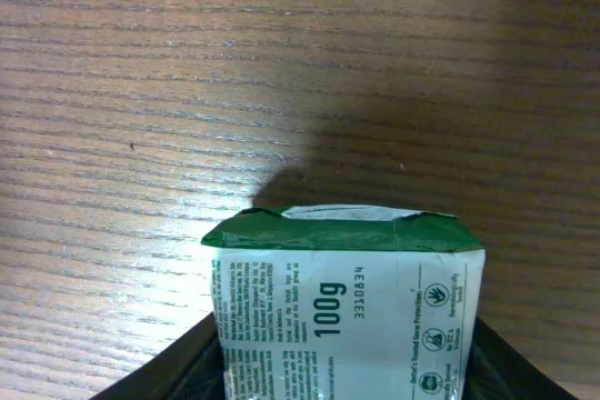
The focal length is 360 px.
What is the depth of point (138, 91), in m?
0.09
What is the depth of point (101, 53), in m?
0.09
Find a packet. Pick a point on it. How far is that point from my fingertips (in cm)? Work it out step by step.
Where the fingertips would meet: pixel (340, 330), depth ≈ 9.5 cm
Packet: pixel (346, 283), depth ≈ 6.6 cm
Ahead = object depth - fingertip depth = 6.6 - 9.5 = -2.9 cm
Right of the fingertips ≈ 0.1 cm
Down from the fingertips ≈ -1.9 cm
Straight-line distance = sqrt(ahead^2 + right^2 + down^2) = sqrt((-2.9)^2 + 0.1^2 + (-1.9)^2) = 3.5 cm
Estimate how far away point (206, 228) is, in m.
0.10
